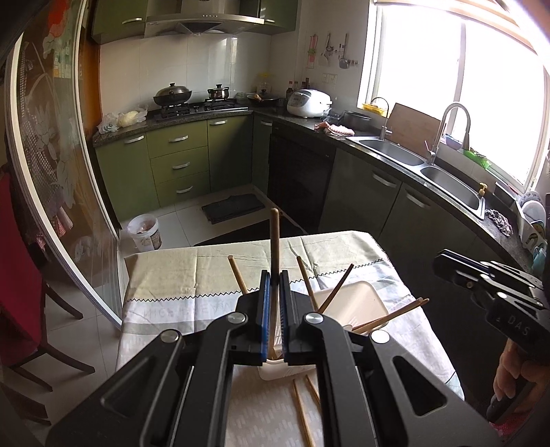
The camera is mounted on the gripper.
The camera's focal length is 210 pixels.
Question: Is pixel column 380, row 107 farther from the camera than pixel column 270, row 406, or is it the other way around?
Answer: pixel column 380, row 107

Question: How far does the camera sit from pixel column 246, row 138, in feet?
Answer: 5.5 feet

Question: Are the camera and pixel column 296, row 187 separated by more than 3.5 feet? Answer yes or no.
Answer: yes

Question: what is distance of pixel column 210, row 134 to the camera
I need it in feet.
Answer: 4.9 feet

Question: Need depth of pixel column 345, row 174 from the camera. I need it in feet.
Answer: 3.4 feet

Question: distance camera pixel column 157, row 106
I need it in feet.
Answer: 4.9 feet

